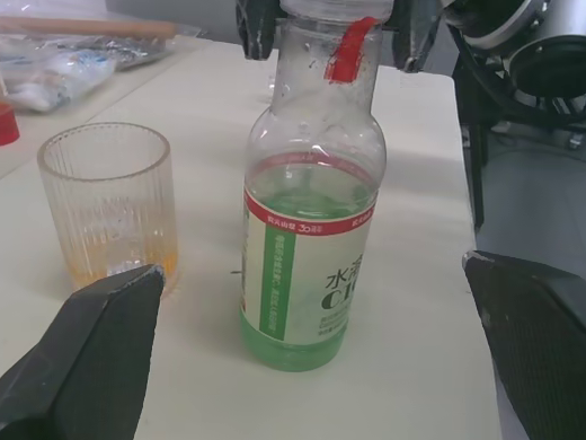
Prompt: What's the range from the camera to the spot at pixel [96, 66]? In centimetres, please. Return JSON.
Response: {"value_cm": 49.8}

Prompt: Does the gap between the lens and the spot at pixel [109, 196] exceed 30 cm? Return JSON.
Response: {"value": false}

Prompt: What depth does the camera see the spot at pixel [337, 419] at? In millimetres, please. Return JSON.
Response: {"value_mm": 219}

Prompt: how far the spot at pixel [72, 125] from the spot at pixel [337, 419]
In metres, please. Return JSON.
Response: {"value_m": 0.396}

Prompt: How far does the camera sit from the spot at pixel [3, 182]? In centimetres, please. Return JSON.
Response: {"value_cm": 36.3}

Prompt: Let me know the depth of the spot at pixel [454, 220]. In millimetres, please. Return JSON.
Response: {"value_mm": 365}

